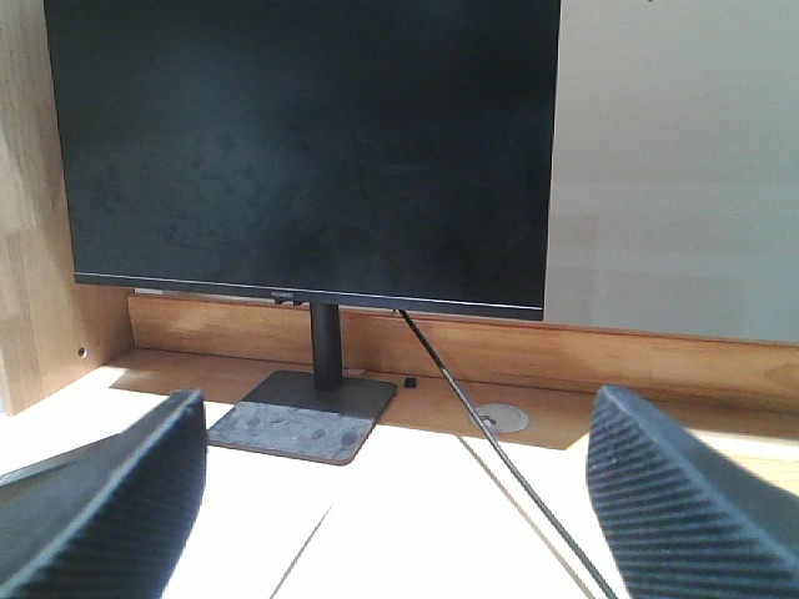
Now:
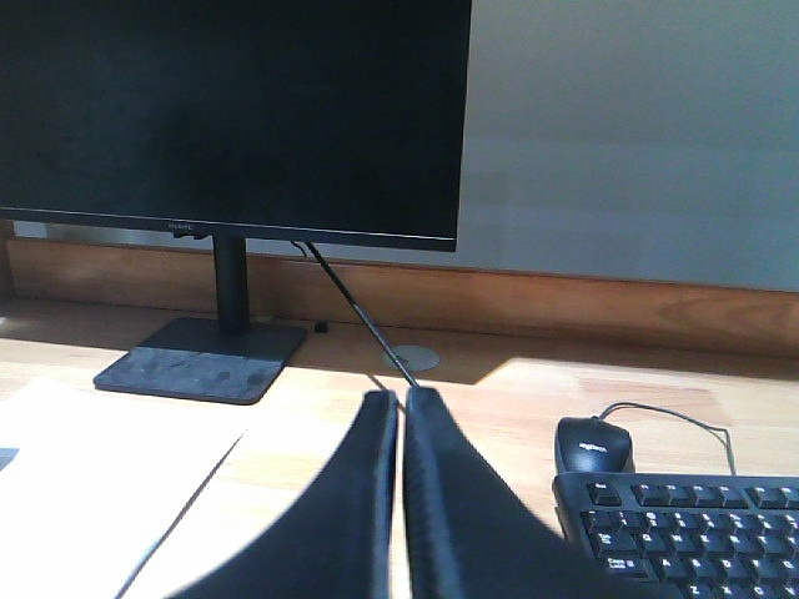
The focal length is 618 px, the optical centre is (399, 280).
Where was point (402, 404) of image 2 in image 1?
[490, 471]
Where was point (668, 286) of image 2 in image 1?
[774, 347]
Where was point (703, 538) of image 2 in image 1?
out of view
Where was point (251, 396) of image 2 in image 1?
[344, 456]
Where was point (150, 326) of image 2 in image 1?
[252, 379]
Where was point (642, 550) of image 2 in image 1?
out of view
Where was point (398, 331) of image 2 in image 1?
[487, 387]
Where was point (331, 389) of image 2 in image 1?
[420, 451]
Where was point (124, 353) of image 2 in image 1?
[230, 408]
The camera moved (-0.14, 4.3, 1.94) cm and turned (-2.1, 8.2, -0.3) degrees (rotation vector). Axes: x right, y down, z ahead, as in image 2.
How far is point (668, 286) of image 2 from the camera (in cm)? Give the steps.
Match in image 1: (774, 347)
Lens distortion: small
Corrected for the turn = (774, 347) rotated by (2.1, -8.2, 0.3) degrees = (661, 322)
Shift in y = 322 - 286 = 36 px
Pixels from centre = 322 - 280 = 42 px
Depth = (focal length * move down - pixels from centre * move ahead) / shift = (618 * 4.3 - 42 * 1.94) / 36 = (2657.4 - 81.48) / 36 = 2575.92 / 36 = 71.6 cm
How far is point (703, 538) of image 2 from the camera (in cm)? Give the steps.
Match in image 1: out of view, so can't triangulate
Estimated depth ~ 39.6 cm
